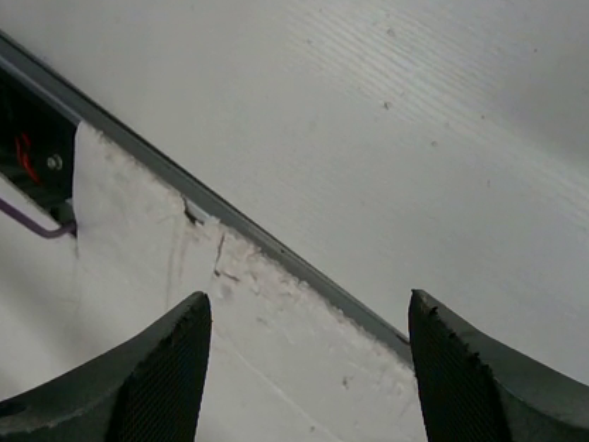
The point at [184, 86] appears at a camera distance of 15 in.
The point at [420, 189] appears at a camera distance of 11 in.
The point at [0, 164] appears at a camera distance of 22 in.
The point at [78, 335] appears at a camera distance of 22 in.
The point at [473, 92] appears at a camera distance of 10 in.
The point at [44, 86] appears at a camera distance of 18 in.
